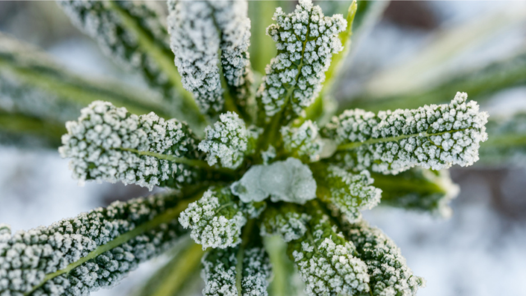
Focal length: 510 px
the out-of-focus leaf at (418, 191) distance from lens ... 0.272 m.
